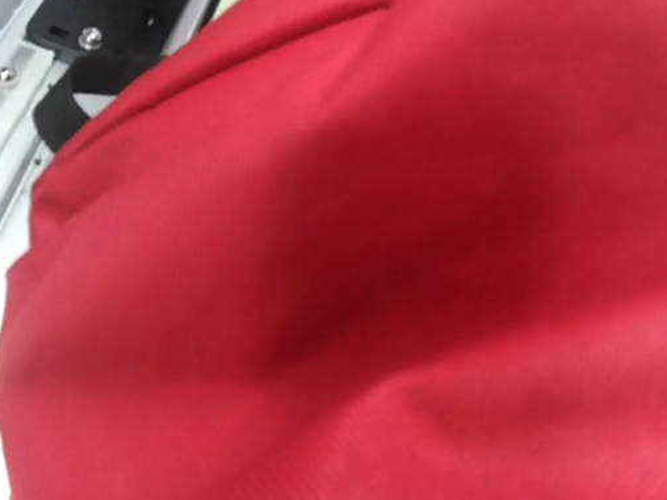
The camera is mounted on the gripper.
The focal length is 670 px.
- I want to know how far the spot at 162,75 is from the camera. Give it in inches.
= 7.2
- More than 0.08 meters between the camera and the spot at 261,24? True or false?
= True.
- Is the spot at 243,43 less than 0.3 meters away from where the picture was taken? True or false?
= True.
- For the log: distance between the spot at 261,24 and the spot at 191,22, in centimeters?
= 20.8
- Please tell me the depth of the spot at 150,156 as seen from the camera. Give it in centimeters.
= 16.8
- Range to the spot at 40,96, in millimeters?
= 301
